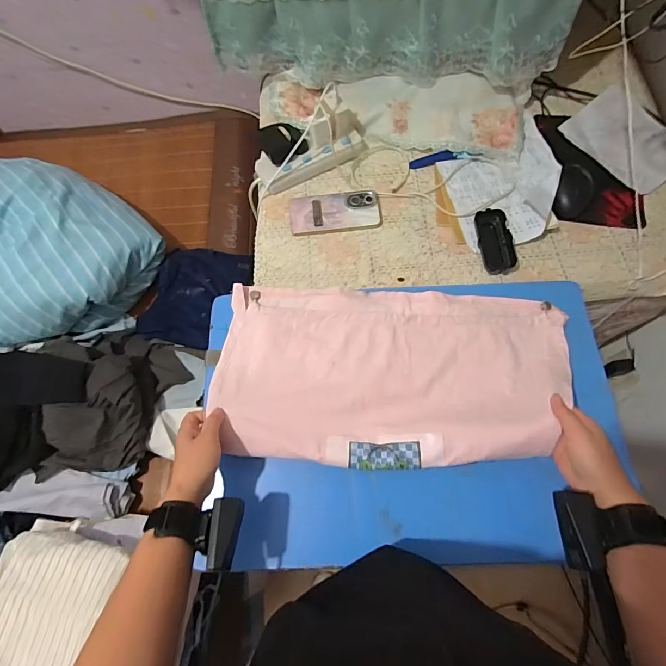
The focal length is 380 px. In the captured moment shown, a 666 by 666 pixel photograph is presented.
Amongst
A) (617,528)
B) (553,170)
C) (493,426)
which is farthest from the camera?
(553,170)

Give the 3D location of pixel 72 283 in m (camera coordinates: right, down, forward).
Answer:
(-0.581, -0.111, 0.850)

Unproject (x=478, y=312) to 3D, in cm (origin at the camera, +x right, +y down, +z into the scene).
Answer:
(22.9, -3.3, 59.9)

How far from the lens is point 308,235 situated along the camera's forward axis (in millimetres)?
704

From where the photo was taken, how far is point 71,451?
2.631ft

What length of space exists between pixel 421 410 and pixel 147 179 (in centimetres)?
112.9

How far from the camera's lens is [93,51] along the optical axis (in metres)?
1.117

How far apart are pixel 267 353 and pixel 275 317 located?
0.210ft

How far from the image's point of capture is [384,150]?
0.775 m

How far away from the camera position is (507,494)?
487 mm

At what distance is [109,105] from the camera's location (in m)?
1.330

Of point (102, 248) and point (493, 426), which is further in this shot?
point (102, 248)

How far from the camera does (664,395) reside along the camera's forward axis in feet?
2.790

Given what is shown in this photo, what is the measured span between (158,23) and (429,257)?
98.7cm

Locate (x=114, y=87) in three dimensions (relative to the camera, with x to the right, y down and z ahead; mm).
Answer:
(-730, -819, 1274)

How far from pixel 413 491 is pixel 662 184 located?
0.737 metres

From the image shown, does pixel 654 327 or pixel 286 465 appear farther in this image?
pixel 654 327

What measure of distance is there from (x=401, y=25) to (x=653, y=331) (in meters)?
0.850

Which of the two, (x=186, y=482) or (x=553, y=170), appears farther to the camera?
(x=553, y=170)

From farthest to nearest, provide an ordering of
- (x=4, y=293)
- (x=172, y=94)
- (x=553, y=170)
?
1. (x=172, y=94)
2. (x=4, y=293)
3. (x=553, y=170)

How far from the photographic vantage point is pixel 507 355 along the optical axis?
1.884 feet

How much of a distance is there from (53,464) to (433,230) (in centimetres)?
91.5

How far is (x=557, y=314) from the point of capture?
59.6 centimetres
